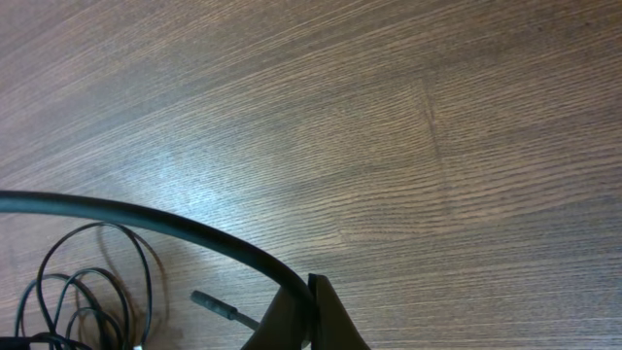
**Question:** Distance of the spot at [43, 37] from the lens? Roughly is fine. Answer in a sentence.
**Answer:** Its depth is about 13 in.

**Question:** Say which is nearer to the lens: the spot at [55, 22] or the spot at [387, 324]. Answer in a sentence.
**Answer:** The spot at [387, 324] is closest.

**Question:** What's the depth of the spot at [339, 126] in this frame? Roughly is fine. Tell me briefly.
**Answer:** Close to 9 in.

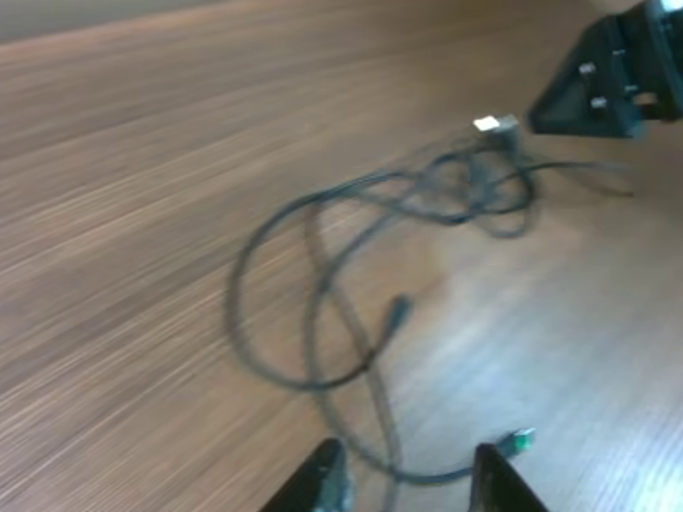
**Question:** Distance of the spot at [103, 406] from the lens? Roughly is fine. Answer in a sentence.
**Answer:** Its depth is about 13 in.

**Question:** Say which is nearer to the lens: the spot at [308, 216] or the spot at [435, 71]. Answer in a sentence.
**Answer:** The spot at [308, 216] is closest.

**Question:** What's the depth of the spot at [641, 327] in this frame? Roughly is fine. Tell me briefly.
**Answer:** Close to 19 in.

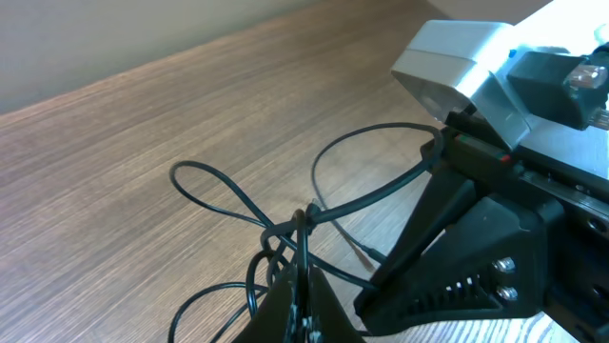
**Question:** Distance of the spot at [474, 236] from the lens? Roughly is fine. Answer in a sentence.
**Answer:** Its depth is about 5 in.

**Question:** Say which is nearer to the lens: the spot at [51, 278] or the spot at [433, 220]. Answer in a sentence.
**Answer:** The spot at [433, 220] is closest.

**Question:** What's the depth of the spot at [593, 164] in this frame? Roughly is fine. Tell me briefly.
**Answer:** Close to 4 in.

